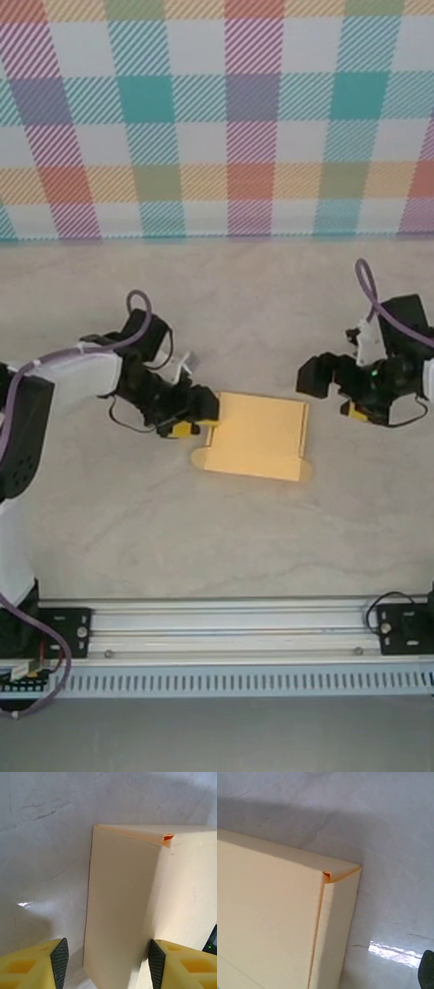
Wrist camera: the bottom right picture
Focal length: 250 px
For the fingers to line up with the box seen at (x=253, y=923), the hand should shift 3.1 cm left.
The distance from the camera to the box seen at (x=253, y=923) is 17.7 cm.
